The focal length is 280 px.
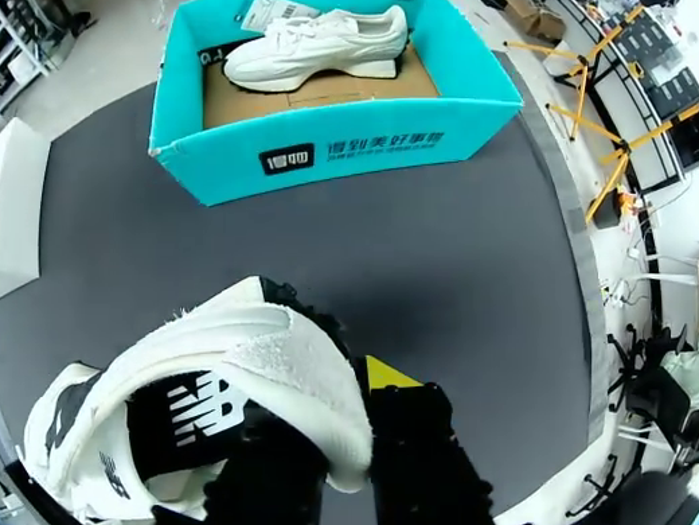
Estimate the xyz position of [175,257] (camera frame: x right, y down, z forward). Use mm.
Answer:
(-234, -5, 329)

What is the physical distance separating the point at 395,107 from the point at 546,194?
14.74 inches

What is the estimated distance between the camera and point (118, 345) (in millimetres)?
299

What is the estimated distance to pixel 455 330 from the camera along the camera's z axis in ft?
1.197

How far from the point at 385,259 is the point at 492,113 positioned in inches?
9.02

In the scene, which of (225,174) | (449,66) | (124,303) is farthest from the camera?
(449,66)

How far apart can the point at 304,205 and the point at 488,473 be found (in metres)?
0.532

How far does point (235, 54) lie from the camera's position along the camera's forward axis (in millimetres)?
308

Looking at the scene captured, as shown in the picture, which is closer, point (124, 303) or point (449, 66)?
point (124, 303)

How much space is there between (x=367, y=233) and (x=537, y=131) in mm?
437

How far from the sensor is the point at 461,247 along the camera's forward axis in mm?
382

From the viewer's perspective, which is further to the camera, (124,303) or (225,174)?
(124,303)

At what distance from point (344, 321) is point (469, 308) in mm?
178

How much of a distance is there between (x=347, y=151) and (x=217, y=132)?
0.149 m

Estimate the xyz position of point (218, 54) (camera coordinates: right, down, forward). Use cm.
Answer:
(-22.5, -35.4, 34.8)

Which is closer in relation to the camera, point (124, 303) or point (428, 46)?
point (124, 303)

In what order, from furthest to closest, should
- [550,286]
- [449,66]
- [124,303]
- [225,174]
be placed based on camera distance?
[550,286] > [449,66] > [124,303] > [225,174]

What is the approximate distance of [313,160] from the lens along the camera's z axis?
0.302m

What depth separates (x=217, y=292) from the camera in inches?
13.07

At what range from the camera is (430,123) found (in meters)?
0.270

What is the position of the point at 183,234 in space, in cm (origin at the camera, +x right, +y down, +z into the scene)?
(-22.5, -3.6, 33.4)

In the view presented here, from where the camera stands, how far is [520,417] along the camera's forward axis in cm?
36.1

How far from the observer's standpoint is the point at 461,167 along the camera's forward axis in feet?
1.311
